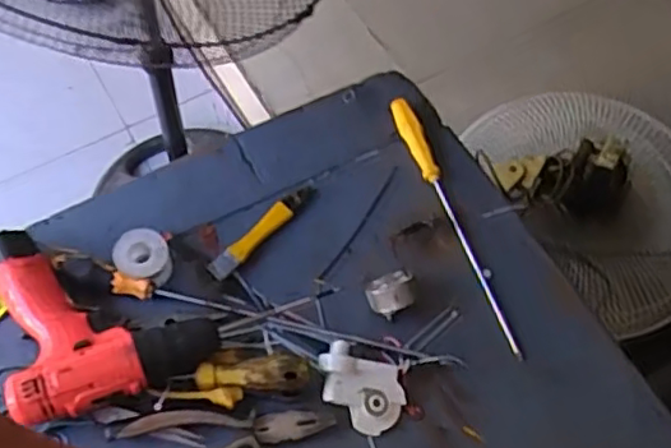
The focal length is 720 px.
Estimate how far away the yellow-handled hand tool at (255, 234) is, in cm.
73.4
